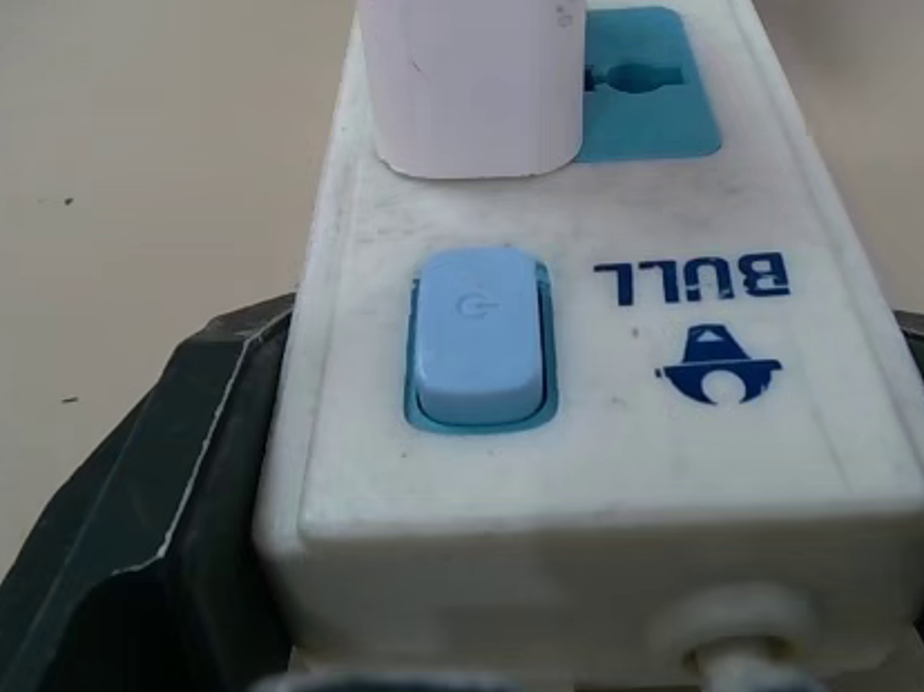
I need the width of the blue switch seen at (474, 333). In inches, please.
0.5 inches
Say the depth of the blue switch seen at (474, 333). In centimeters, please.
7.4 centimeters
